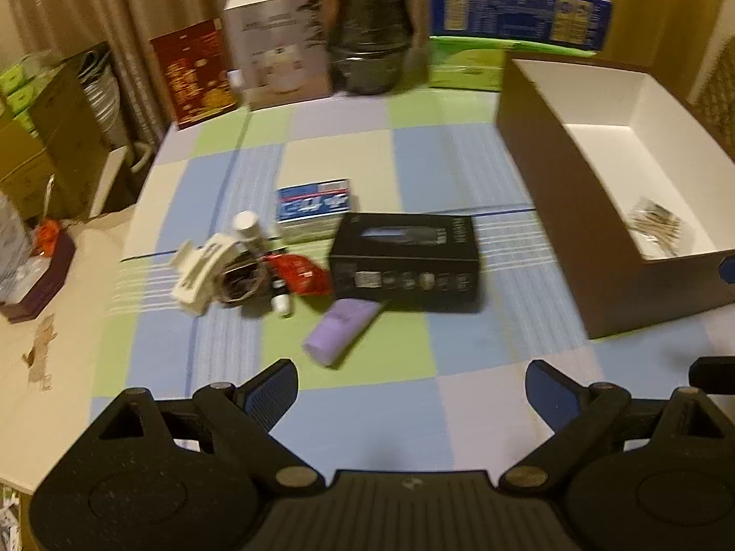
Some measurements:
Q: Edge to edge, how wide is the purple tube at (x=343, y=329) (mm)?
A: ~34 mm
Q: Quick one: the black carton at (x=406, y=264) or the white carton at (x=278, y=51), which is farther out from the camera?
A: the white carton
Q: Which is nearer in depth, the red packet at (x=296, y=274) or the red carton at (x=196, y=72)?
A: the red packet
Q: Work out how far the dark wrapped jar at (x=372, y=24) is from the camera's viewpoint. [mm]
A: ~470 mm
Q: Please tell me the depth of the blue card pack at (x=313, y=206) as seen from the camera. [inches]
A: ~15.3 in
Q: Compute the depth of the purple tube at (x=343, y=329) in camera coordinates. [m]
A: ~0.312 m
